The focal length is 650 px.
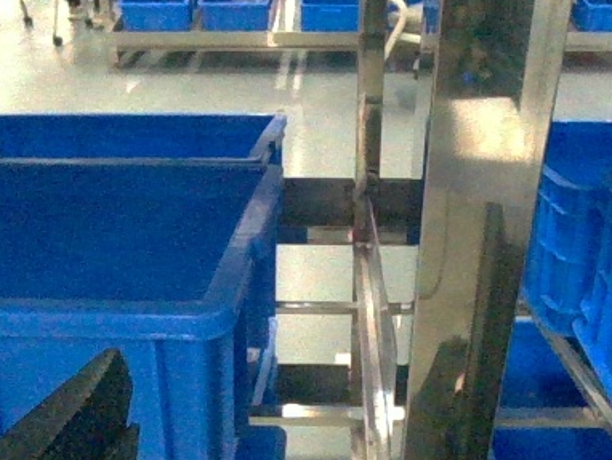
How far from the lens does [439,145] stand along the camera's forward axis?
0.650 feet

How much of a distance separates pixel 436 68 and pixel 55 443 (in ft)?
0.50

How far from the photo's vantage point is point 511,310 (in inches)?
9.59

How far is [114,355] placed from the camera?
96 millimetres

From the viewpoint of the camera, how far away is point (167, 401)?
0.37 metres

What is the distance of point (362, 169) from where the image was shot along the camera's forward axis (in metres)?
1.01

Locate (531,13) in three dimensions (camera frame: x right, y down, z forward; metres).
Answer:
(0.063, -0.060, 0.176)

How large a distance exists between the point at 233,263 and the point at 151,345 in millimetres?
81

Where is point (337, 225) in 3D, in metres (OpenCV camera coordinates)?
(0.051, -0.008, 1.047)

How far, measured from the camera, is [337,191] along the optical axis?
41.36 inches

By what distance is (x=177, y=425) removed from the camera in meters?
0.38

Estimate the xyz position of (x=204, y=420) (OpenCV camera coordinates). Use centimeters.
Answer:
(-5.8, 11.0, 37.8)

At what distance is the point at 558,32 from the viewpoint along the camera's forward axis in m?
0.18

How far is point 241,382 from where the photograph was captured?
0.47 m

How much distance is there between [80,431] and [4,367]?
31.5cm

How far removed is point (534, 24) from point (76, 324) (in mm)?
266
